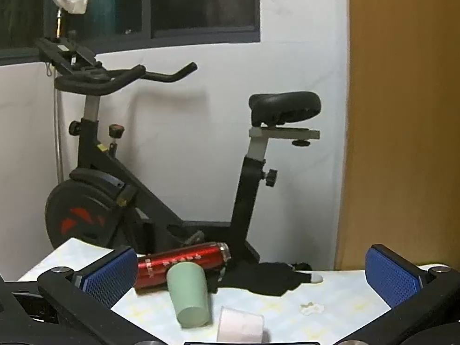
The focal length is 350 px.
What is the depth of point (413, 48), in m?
0.548
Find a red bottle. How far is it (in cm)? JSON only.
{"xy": [159, 267], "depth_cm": 59.2}
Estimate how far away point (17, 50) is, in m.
1.146
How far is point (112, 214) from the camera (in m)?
1.082
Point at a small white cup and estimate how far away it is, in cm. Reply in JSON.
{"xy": [241, 325], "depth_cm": 45.6}
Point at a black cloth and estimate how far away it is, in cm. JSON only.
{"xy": [268, 278], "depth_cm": 63.6}
